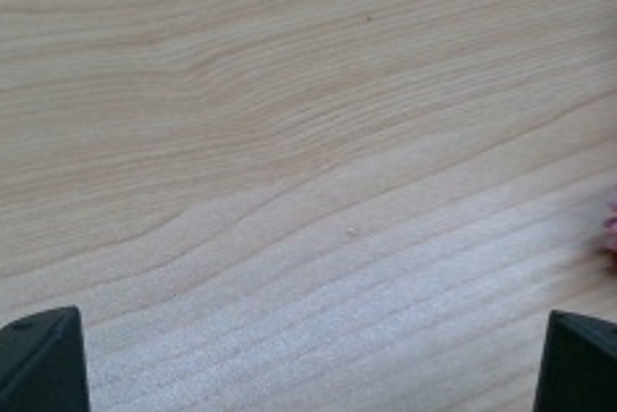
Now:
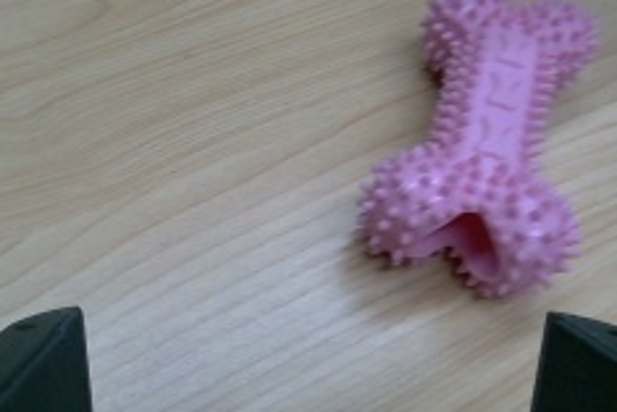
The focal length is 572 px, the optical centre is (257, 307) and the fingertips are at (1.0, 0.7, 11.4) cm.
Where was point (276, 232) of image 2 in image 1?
[491, 233]
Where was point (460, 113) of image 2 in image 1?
out of view
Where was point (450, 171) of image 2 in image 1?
out of view
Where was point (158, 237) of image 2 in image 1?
[345, 225]
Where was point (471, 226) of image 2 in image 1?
out of view
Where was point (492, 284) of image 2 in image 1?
out of view
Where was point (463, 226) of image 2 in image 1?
out of view
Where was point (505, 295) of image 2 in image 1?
out of view
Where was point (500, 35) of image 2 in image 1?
out of view
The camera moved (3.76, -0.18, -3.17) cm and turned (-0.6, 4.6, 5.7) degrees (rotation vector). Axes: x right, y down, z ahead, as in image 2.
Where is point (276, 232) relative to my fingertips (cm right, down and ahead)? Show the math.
Match in image 1: (491, 233)
Lens distortion: small
With the camera's turn undone = (491, 233) rotated by (0.6, -4.6, -5.7) degrees = (431, 209)
Parallax in x = 431 - 276 = 155 px
Pixels from centre = 431 - 257 = 174 px
Depth = (focal length * move right - pixels from centre * move ahead) / parallax = (572 * 3.76 - 174 * (-3.17)) / 155 = (2150.72 - (-551.58)) / 155 = 2702.3 / 155 = 17.4 cm
Right of the camera = (x - centre x) * depth / focal length = (276 - 257) * 17.4 / 572 = 0.6 cm
Down from the camera = (y - centre y) * depth / focal length = (232 - 307) * 17.4 / 572 = -2.3 cm
Offset = (right, down, depth) - fingertips = (0.6, -2.3, 17.4) - (1.0, 0.7, 11.4) = (-0.4, -3.0, 6.0) cm
Between the fingers? no
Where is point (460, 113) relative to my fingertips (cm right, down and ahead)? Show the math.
Match in image 1: out of view, so can't triangulate
Depth by eye ~ 16.5 cm
Right of the camera = (x - centre x) * depth / focal length = (460 - 257) * 16.5 / 572 = 5.9 cm
Down from the camera = (y - centre y) * depth / focal length = (113 - 307) * 16.5 / 572 = -5.6 cm
Offset = (right, down, depth) - fingertips = (5.9, -5.6, 16.5) - (1.0, 0.7, 11.4) = (4.9, -6.3, 5.1) cm
Between the fingers? no
